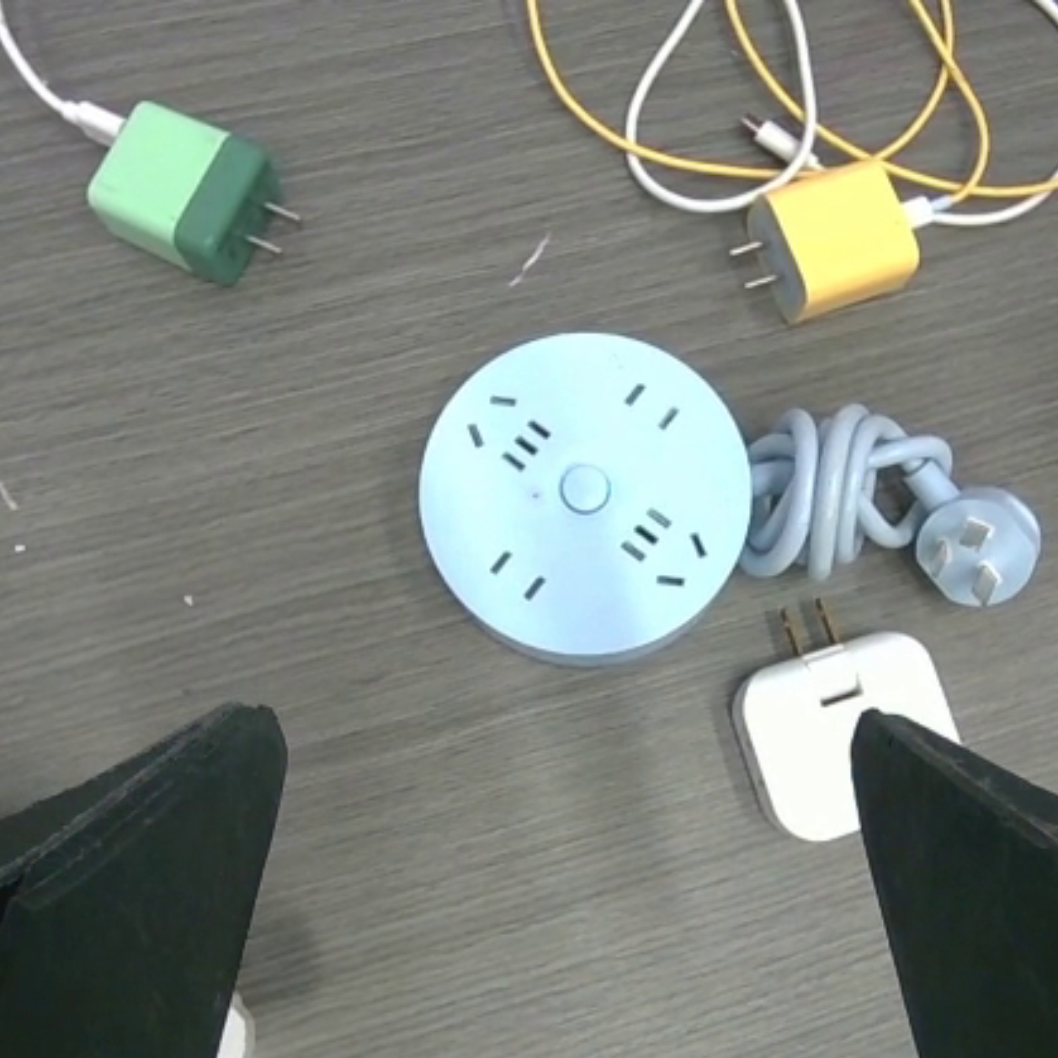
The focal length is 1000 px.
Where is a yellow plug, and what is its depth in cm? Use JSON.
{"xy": [834, 233], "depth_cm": 32.1}
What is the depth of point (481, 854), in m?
0.310
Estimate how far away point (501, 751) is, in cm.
31.5
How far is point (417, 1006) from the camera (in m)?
0.302
